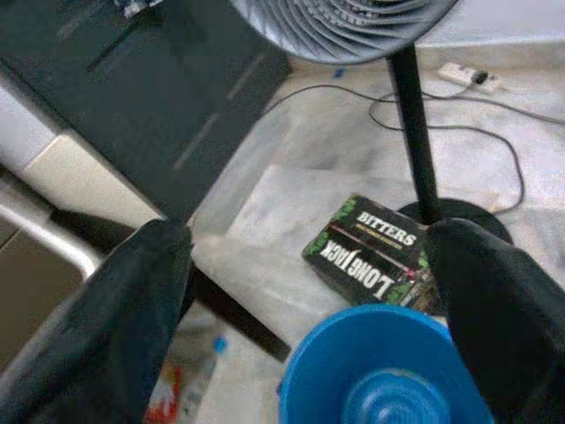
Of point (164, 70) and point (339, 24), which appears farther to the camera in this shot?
point (164, 70)

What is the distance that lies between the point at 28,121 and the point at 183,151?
38.0cm

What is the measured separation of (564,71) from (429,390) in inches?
32.98

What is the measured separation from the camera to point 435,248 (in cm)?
9.6

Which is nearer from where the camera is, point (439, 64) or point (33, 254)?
point (33, 254)

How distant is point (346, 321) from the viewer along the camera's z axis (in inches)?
21.40

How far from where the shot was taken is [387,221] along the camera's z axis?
0.687 meters

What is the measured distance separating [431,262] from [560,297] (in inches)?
1.51

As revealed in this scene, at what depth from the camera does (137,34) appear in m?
0.858

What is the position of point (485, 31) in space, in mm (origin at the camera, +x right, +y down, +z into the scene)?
(540, -472, 945)

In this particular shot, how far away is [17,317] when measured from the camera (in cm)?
31.9

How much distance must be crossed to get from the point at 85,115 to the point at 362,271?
693 mm

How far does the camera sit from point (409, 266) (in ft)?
2.035

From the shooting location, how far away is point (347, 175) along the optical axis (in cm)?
96.2

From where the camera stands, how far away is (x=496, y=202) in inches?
30.37

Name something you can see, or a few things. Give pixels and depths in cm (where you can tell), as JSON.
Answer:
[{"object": "cable", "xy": [461, 128]}, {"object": "flat dark green carton", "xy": [376, 252], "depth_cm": 66.5}]

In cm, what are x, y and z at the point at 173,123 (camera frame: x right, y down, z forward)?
(-29.3, -23.6, 98.0)

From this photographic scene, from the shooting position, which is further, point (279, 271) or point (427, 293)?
point (279, 271)
